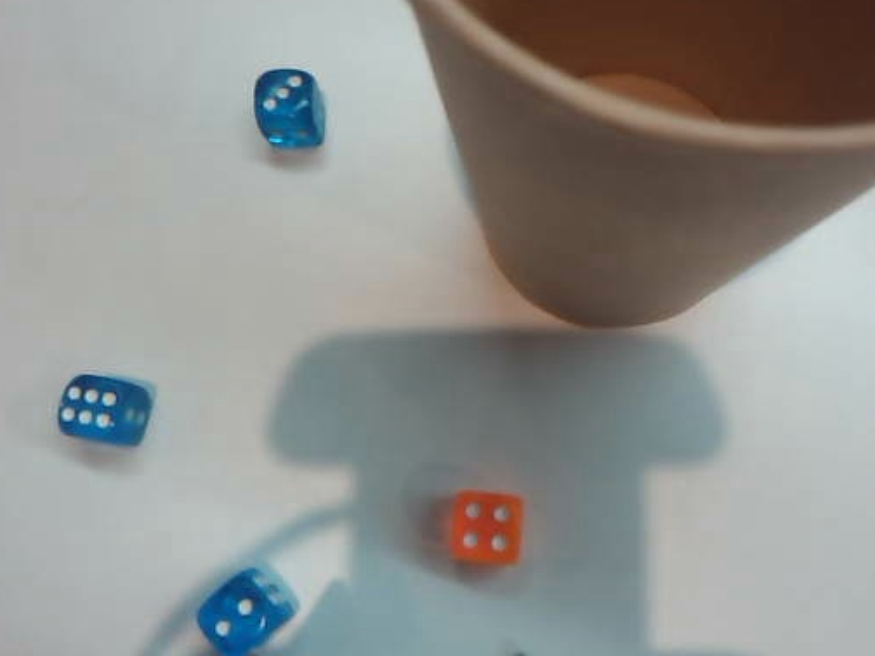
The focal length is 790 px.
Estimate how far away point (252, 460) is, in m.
0.15
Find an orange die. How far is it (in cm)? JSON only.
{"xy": [486, 519], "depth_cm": 13.4}
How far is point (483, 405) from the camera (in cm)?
15.0
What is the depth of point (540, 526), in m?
0.14
